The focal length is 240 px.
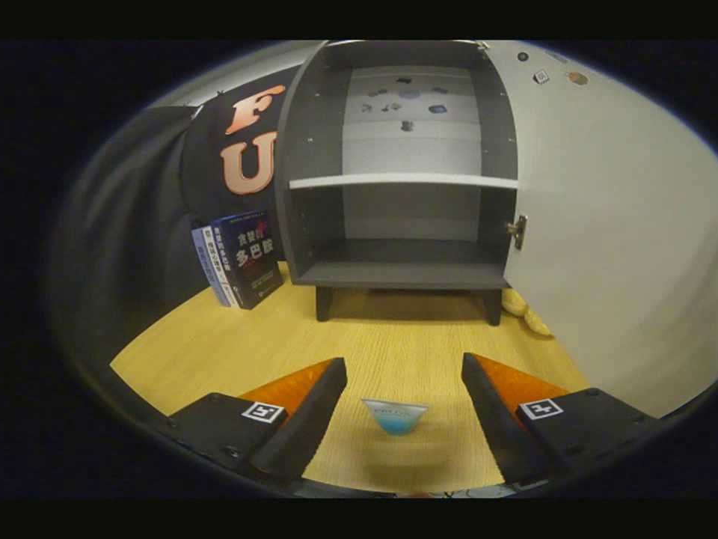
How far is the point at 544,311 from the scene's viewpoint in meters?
0.280

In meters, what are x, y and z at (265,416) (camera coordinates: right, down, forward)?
(-0.038, 0.061, 0.071)

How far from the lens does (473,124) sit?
58.2 cm

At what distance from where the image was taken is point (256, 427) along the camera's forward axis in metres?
0.063

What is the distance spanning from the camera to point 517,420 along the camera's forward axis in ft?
0.196

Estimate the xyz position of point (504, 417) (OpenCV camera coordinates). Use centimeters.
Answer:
(5.3, 6.6, 6.5)

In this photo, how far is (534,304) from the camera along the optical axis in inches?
12.33

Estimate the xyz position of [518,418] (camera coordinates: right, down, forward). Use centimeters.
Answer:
(5.7, 6.5, 6.1)

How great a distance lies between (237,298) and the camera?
62.6 cm

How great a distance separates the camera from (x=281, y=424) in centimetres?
7.3

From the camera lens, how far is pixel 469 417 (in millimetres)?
262

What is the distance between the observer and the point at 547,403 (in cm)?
5.8
